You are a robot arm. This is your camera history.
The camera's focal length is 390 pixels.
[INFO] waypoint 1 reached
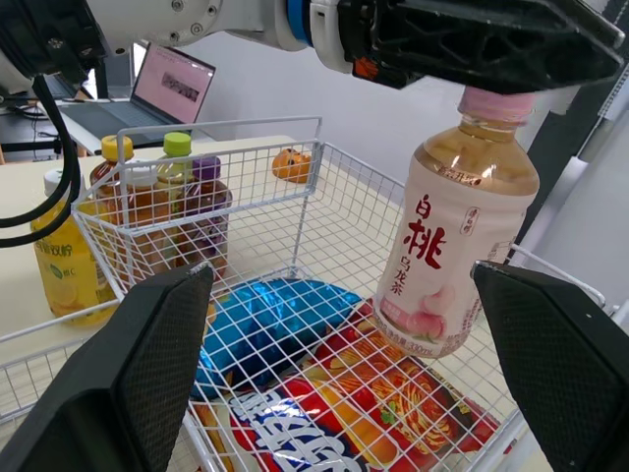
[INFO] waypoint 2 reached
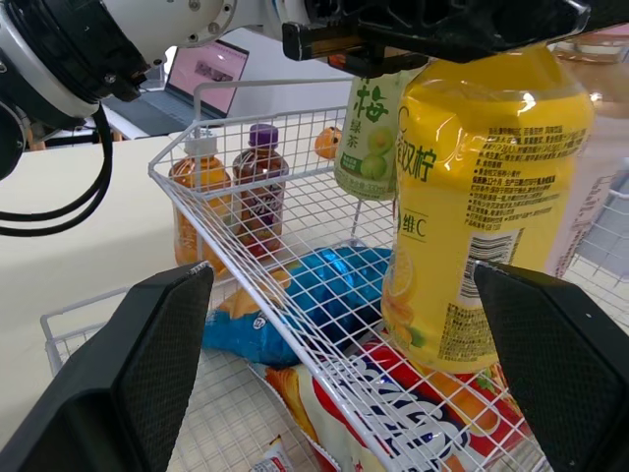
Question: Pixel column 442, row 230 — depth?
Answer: 14.4 cm

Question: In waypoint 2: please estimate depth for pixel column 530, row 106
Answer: 11.8 cm

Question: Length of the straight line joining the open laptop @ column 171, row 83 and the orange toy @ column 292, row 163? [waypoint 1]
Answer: 65.9 cm

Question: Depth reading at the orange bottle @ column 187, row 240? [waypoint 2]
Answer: 39.0 cm

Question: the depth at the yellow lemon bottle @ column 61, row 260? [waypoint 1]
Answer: 33.3 cm

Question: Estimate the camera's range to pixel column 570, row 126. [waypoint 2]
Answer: 12.0 cm

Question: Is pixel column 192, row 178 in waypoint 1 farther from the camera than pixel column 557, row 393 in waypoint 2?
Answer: yes

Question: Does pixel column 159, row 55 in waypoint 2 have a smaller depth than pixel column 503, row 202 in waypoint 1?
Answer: no

